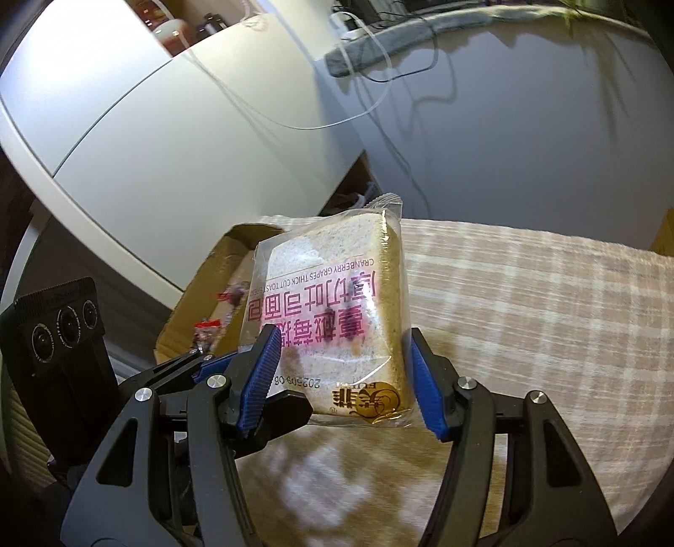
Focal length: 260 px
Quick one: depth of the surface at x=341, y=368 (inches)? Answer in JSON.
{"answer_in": 4.1}
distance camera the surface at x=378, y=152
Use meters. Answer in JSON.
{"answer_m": 0.742}
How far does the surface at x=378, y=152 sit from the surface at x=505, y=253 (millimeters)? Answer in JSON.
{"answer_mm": 625}
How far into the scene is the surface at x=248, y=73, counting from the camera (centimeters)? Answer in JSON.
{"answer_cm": 43.1}
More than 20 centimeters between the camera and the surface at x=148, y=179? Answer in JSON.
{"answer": true}
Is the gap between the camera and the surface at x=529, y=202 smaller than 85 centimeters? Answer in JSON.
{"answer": true}
